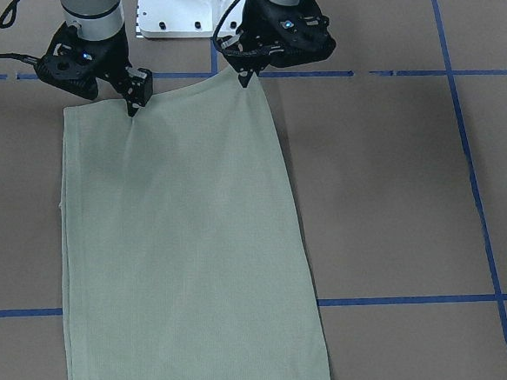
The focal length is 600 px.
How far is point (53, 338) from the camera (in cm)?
80.9
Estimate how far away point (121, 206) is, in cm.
88.7
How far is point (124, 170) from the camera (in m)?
0.92
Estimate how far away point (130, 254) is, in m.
0.85
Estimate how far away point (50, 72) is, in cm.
77.6
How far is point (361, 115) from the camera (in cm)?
97.9
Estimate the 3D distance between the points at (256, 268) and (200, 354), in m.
0.14
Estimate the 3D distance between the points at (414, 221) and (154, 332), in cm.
41.4
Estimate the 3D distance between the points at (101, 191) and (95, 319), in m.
0.20
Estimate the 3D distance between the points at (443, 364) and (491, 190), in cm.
29.4
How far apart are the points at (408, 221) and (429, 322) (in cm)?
15.6
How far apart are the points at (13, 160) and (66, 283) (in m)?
0.23
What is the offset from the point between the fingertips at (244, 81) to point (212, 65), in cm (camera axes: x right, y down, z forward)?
-5.6, -4.9, 9.2
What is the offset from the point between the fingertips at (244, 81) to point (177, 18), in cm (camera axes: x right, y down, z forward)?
-11.7, -13.5, 11.2
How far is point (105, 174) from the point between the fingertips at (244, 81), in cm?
25.3
